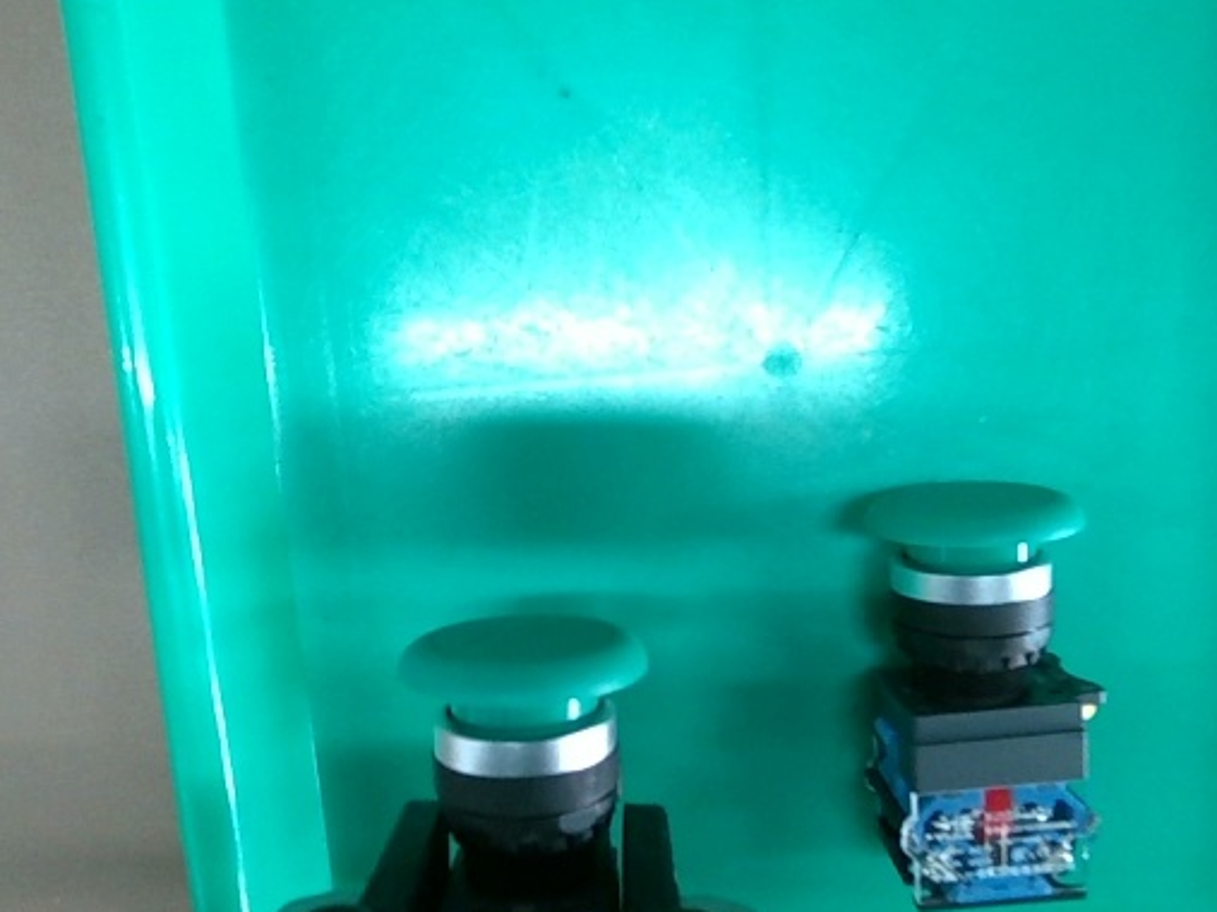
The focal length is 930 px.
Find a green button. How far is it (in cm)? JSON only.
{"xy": [956, 526], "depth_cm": 17.5}
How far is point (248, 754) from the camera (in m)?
0.186
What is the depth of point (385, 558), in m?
0.197
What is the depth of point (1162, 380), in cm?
19.0
